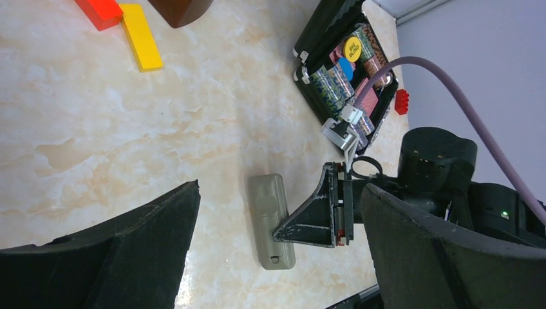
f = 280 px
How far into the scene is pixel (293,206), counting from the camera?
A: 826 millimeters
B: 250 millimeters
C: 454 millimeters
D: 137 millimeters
C: 454 millimeters
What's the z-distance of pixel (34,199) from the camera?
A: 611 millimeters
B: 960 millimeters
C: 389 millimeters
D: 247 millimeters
D: 247 millimeters
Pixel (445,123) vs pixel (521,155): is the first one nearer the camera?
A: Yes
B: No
B: No
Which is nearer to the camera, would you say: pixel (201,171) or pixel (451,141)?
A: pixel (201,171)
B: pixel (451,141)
B: pixel (451,141)
